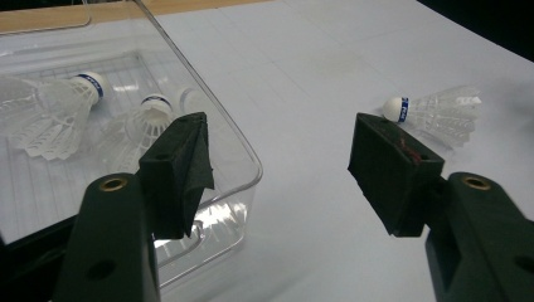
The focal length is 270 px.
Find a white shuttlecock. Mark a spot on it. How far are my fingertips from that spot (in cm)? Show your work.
Where the fingertips would meet: at (279, 139), depth ≈ 10.8 cm
White shuttlecock: at (45, 105), depth ≈ 19.7 cm
Forward = object depth - fingertip depth = 19.7 - 10.8 = 8.9 cm
Right of the fingertips ≈ -16.6 cm
Down from the fingertips ≈ -2.9 cm
Straight-line distance = √(forward² + right² + down²) = √(8.9² + (-16.6)² + (-2.9)²) = 19.1 cm
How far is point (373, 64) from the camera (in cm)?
36.6
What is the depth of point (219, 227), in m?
0.188
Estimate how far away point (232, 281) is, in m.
0.169
